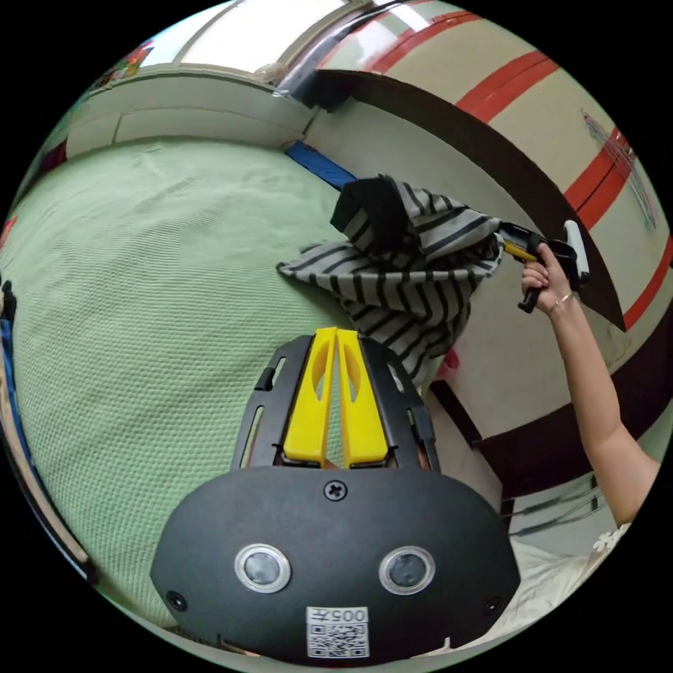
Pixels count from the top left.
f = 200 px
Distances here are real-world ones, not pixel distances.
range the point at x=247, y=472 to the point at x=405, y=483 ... 0.048 metres.
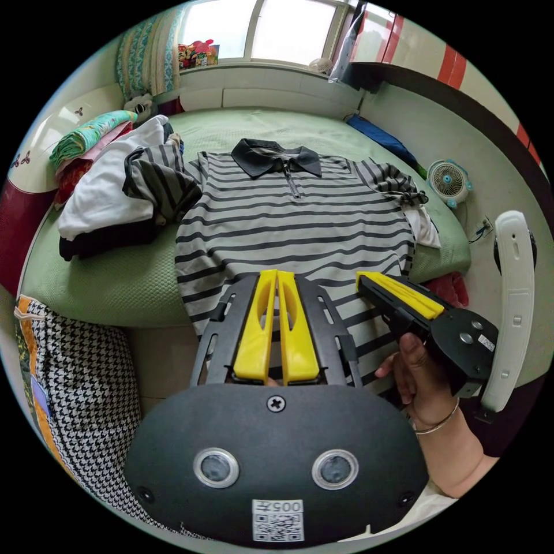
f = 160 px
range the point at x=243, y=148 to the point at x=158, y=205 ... 0.300 metres.
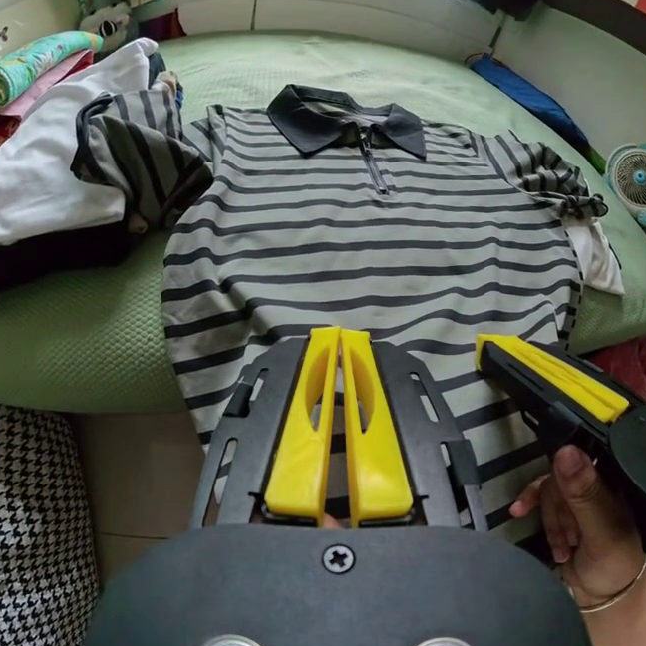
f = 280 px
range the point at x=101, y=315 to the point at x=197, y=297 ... 0.117 metres.
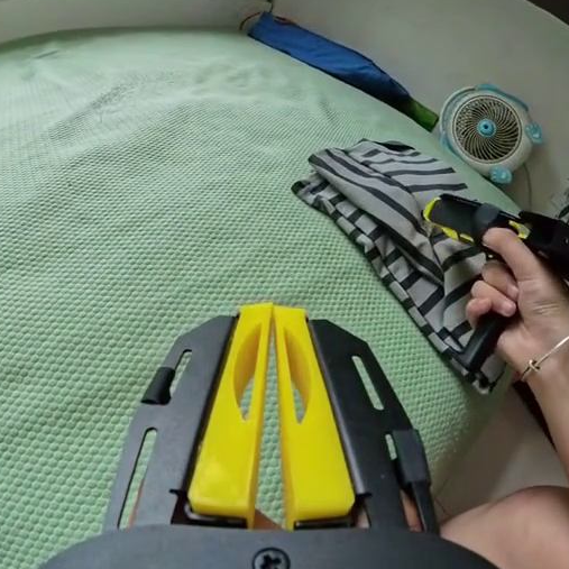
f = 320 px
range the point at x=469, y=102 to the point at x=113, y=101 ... 0.911 metres.
